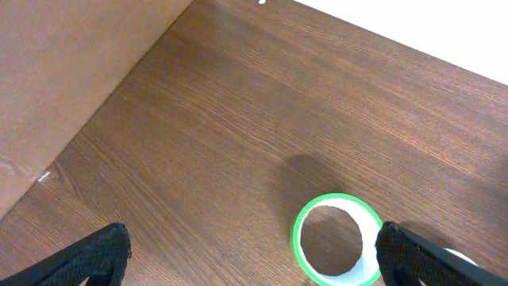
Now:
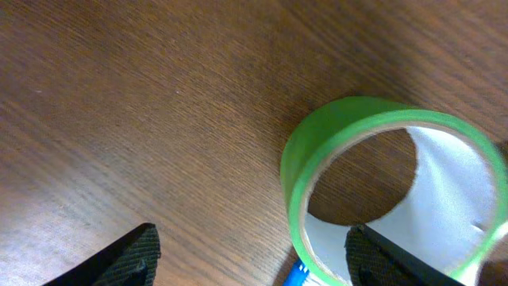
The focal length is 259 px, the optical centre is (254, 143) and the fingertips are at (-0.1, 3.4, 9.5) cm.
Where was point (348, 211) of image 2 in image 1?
[330, 265]
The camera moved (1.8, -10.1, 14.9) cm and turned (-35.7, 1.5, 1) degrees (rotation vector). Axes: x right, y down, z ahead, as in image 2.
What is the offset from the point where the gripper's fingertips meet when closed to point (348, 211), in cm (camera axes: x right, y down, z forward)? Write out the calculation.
In image 1: (330, 265)
Lens distortion: small
Corrected for the turn = (330, 265) rotated by (35.7, -1.5, -1) degrees = (317, 94)
Parallax in y = 94 − 211 = -117 px
Pixels from centre = 94 − 143 = -49 px
Depth = (focal length × move down − pixels from centre × move ahead) ÷ parallax = (259 × (-10.1) − (-49) × 14.9) ÷ (-117) = (-2615.9 − (-730.1)) ÷ (-117) = -1885.8 ÷ (-117) = 16.1 cm
Right of the camera = (x − centre x) × depth ÷ focal length = (348 − 254) × 16.1 ÷ 259 = 5.8 cm
Down from the camera = (y − centre y) × depth ÷ focal length = (211 − 143) × 16.1 ÷ 259 = 4.2 cm
Offset = (right, down, depth) − fingertips = (5.8, 4.2, 16.1) − (-0.1, 3.4, 9.5) = (5.9, 0.8, 6.6) cm
If I closed now, would that point be between the fingertips? no
